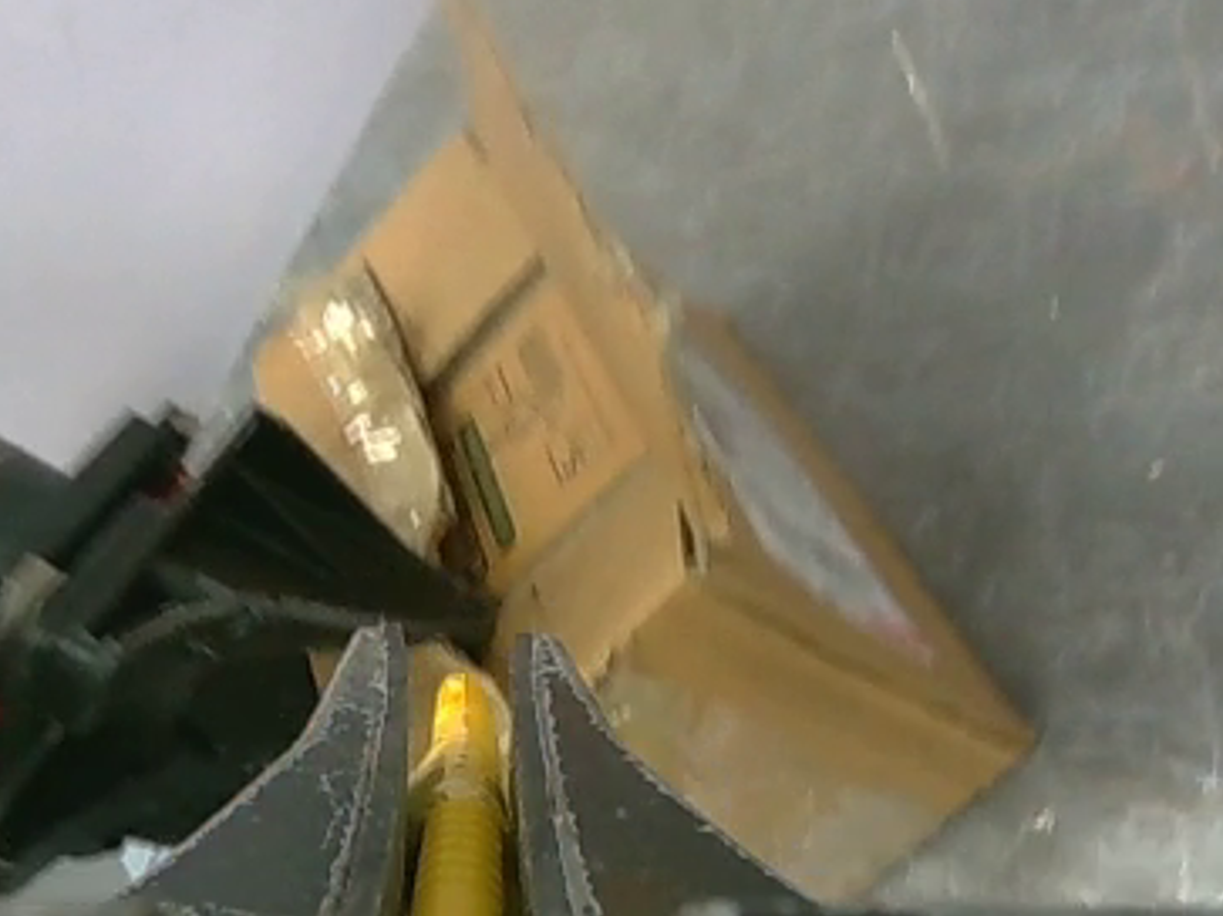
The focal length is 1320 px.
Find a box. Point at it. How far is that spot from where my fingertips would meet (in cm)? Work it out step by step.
Where the fingertips would meet: at (472, 659), depth ≈ 14.9 cm
Box: at (655, 520), depth ≈ 29.7 cm
Forward = object depth − fingertip depth = 29.7 − 14.9 = 14.8 cm
Right of the fingertips ≈ 3.9 cm
Down from the fingertips ≈ -1.1 cm
Total distance = √(forward² + right² + down²) = √(14.8² + 3.9² + (-1.1)²) = 15.3 cm
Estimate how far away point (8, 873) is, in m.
0.281
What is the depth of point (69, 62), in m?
0.734
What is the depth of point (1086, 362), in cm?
37.3
